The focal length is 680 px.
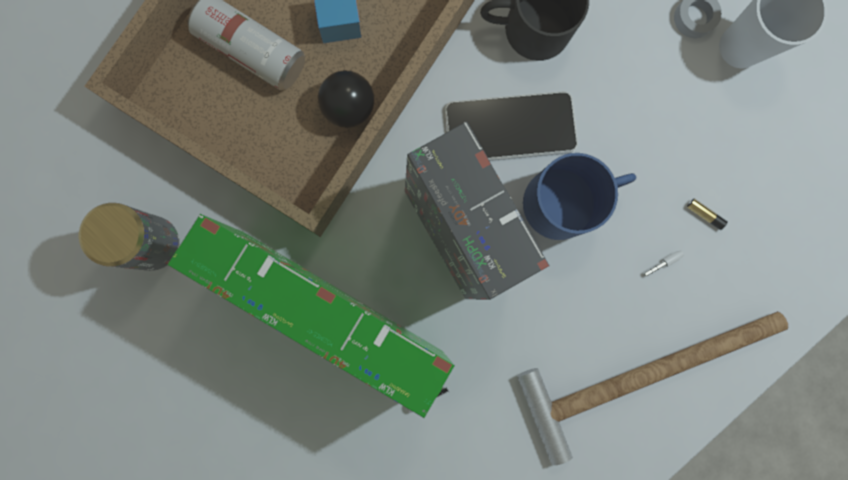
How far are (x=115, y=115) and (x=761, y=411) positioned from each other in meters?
1.482

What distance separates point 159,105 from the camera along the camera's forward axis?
824 millimetres

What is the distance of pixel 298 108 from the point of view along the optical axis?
83.0cm

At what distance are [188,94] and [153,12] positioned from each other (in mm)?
102

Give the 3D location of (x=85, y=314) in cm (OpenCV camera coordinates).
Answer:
(-40.1, 8.8, 80.3)

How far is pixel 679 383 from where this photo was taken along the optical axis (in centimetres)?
82.3

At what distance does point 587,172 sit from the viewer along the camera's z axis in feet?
2.639

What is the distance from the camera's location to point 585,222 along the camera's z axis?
83.1 centimetres

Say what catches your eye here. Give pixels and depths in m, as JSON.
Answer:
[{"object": "ball", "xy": [346, 99], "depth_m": 0.768}, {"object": "block", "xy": [337, 20], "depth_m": 0.790}]

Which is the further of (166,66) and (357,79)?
(166,66)

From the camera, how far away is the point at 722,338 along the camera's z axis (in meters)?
0.808

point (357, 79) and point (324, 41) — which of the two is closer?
point (357, 79)

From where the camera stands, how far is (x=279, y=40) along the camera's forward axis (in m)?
0.790

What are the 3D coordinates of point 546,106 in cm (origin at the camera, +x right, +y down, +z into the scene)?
(15.1, -16.5, 83.7)

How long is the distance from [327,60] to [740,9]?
1.735 ft

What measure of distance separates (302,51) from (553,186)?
1.123 ft

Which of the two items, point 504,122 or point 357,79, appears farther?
point 504,122

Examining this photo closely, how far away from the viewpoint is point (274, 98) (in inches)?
32.68
